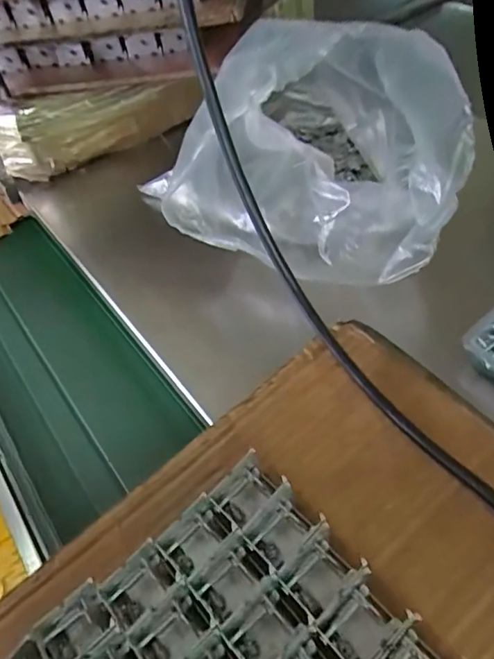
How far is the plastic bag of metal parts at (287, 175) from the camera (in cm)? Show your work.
Opposite edges: (139, 188), (463, 188)
Physical size ≈ 22.5 cm
Apparent size = 463 - 139 = 324 px
Focal length ≈ 500 px
Distance from the camera = focal length * physical size / apparent size = 500 * 22.5 / 324 = 34.7 cm
